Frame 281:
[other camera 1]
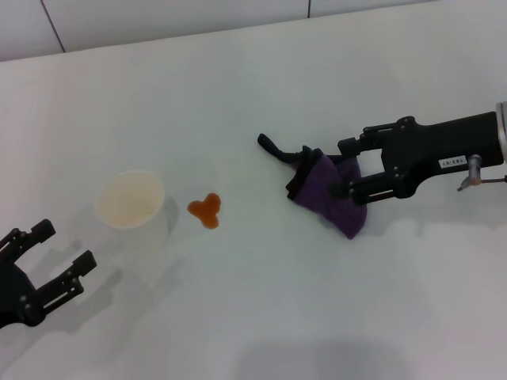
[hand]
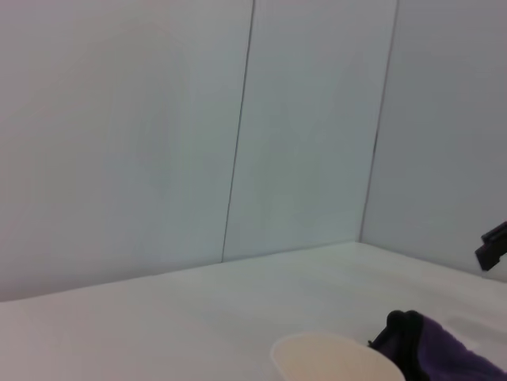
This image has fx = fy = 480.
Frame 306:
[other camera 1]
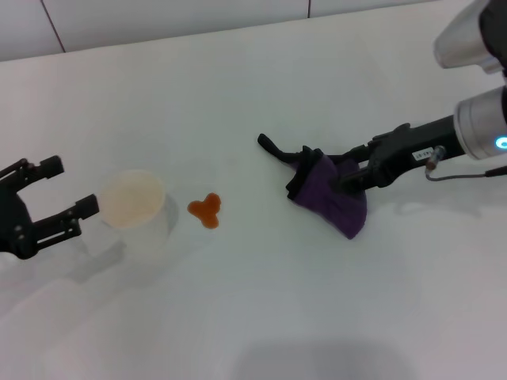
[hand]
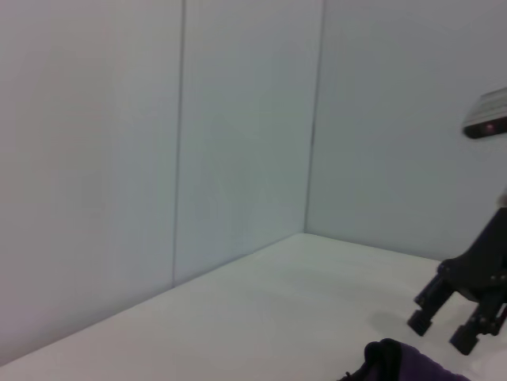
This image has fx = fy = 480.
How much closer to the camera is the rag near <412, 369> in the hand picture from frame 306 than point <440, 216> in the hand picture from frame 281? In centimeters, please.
46.3 cm

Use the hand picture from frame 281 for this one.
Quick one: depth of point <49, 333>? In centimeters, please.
~42.3 cm

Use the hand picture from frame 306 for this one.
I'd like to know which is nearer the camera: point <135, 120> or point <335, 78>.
point <135, 120>

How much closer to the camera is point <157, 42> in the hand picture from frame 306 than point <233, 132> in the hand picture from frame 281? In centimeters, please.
11.1 cm

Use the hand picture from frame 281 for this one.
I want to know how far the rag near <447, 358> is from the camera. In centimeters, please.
~43.6 cm

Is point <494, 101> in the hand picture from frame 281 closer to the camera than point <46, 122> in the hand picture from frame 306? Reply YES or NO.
NO

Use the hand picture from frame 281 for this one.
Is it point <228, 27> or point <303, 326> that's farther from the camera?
point <228, 27>

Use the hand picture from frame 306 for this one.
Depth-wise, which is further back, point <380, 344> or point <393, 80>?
point <393, 80>

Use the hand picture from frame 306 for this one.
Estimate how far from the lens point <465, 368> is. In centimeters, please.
~50.2 cm

